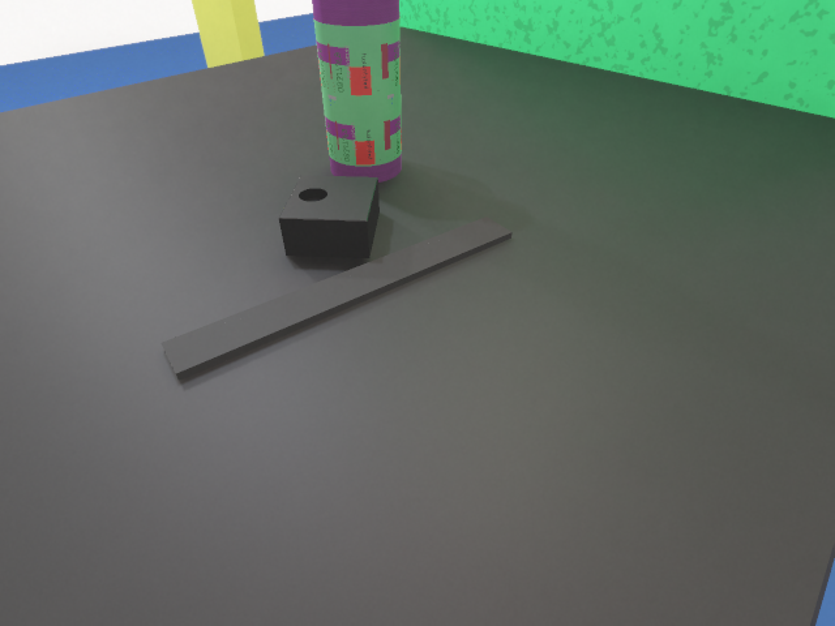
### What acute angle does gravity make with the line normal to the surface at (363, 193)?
0 degrees

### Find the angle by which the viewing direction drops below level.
41 degrees

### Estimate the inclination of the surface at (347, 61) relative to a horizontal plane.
90 degrees

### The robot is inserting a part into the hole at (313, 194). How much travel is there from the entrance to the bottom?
0.7 cm

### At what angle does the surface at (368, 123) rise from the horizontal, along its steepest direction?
90 degrees

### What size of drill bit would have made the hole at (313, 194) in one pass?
1.9 cm

